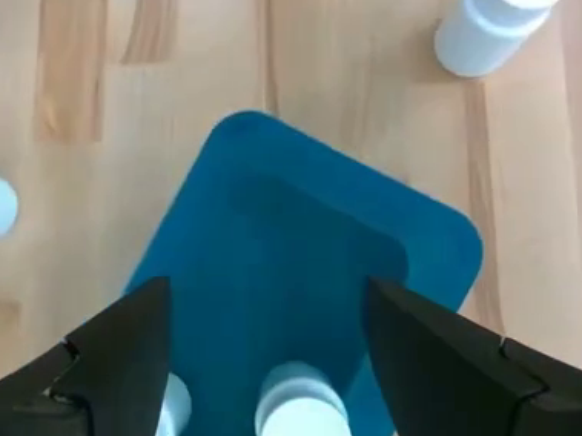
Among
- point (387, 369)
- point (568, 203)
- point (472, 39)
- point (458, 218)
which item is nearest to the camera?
point (387, 369)

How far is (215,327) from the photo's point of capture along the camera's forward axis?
0.887 ft

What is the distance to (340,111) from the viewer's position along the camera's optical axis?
291 mm

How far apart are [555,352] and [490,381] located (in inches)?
9.40

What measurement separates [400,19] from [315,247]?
0.143 m

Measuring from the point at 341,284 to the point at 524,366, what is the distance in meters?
0.204

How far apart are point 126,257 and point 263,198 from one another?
0.084m

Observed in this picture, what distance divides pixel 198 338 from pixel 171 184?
8.7 centimetres

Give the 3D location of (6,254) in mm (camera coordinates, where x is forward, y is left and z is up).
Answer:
(272, 164, -21)

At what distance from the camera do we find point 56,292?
270 millimetres

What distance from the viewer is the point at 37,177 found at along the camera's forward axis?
10.98 inches

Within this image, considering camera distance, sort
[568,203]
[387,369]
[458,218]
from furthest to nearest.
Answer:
[568,203], [458,218], [387,369]

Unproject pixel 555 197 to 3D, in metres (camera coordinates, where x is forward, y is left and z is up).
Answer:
(0.288, -0.141, 0.011)

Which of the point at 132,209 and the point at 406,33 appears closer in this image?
the point at 132,209

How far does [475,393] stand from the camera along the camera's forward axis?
7.2cm

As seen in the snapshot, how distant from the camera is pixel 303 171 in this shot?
26.0 cm

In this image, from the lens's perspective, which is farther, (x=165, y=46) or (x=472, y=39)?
(x=165, y=46)

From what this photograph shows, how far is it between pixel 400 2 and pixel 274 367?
22.1 centimetres

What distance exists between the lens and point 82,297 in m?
0.270

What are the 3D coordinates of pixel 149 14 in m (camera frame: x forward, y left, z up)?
(0.295, 0.086, 0.123)

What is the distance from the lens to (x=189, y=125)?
28.7 cm

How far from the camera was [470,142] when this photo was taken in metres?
0.290

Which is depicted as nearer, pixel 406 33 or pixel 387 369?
pixel 387 369
